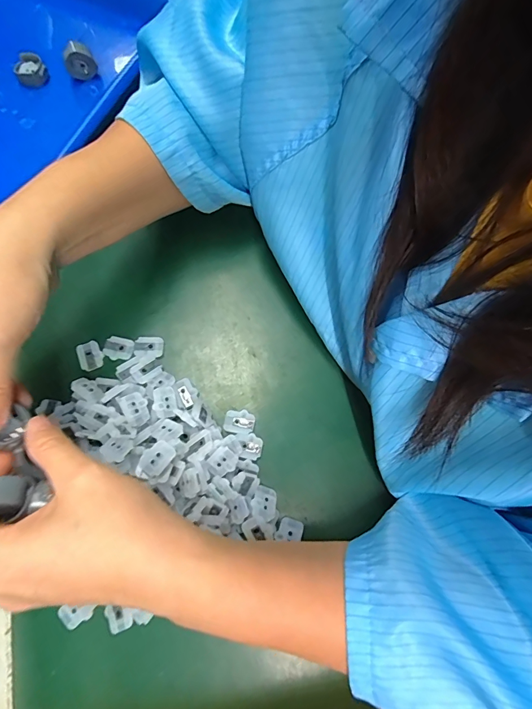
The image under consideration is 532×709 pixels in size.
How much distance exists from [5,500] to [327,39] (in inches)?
11.31

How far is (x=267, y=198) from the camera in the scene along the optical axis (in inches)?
10.04

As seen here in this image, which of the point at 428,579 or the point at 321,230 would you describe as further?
the point at 321,230

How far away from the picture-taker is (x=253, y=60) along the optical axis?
8.44 inches

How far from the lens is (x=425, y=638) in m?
0.171

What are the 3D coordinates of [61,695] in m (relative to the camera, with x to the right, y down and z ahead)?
(-0.124, 0.207, 0.231)

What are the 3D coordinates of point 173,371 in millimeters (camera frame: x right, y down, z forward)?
(-70, 13, 289)

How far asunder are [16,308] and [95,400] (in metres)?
0.095

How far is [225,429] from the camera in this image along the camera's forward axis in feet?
0.901

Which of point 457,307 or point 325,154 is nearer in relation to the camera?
point 457,307

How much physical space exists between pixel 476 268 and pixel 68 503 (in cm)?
23.0

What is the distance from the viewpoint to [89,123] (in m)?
0.323

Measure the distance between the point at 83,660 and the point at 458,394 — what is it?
0.276 m

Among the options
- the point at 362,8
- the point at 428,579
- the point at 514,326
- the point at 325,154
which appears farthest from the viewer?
the point at 325,154

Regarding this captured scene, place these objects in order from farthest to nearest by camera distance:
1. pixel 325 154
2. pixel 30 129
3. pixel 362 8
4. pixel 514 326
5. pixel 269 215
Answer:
pixel 30 129 → pixel 269 215 → pixel 325 154 → pixel 514 326 → pixel 362 8

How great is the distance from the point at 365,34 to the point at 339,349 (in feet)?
0.570

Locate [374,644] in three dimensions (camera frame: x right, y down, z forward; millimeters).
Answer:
(50, 134, 175)

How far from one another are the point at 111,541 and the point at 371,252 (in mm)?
185

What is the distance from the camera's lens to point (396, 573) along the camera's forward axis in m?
0.189

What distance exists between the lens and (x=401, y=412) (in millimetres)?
216

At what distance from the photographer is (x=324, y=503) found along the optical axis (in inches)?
10.42

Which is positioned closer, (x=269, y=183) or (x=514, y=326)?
(x=514, y=326)

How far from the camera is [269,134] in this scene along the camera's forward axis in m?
0.233
